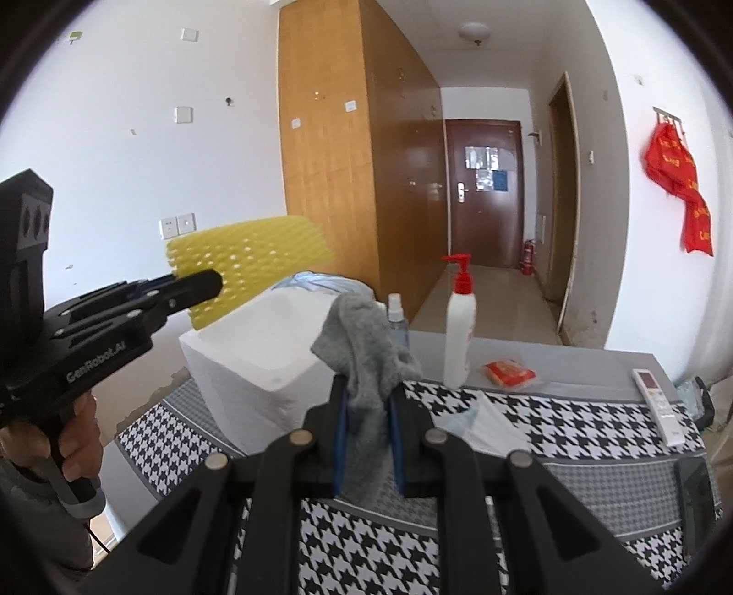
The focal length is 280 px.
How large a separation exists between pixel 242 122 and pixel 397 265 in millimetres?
1300

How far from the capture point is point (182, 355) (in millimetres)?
1069

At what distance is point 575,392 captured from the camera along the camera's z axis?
34.6 centimetres

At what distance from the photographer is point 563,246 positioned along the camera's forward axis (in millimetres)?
2132

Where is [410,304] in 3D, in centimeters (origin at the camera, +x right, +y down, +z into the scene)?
(33.6, -5.8, 218.1)

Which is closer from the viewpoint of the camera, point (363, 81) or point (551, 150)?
point (363, 81)

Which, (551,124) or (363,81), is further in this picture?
(551,124)

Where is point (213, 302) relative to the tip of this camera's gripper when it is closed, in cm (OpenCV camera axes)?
(-10.1, -4.2, 3.5)

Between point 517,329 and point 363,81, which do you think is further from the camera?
point 517,329

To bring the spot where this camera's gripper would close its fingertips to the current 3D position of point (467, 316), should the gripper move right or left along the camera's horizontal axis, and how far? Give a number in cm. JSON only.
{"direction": "right", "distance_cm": 13.3}

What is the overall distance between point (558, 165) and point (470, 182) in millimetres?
1491

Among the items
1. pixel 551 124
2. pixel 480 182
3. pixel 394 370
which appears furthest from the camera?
pixel 480 182

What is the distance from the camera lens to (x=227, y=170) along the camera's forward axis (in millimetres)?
1144

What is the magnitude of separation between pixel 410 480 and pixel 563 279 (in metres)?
2.90

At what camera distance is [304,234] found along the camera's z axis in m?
0.20

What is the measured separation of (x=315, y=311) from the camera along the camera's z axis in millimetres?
357

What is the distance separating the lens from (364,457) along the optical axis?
0.11 meters

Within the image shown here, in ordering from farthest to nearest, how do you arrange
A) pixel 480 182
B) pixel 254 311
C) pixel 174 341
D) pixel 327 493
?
pixel 480 182 → pixel 174 341 → pixel 254 311 → pixel 327 493

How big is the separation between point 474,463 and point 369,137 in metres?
1.49

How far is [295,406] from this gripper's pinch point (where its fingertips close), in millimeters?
97

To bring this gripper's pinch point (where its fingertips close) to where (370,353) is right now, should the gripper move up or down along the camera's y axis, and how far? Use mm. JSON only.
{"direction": "up", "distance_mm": 21}

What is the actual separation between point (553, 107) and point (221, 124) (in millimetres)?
2640

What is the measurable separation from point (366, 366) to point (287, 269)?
113mm

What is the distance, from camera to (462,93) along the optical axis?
273.4 centimetres

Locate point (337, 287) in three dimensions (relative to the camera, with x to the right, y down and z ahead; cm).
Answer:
(-16.2, -12.9, 151.5)

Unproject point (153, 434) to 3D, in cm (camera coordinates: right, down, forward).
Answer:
(-34.3, 19.6, 31.9)

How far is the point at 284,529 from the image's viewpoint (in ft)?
0.15
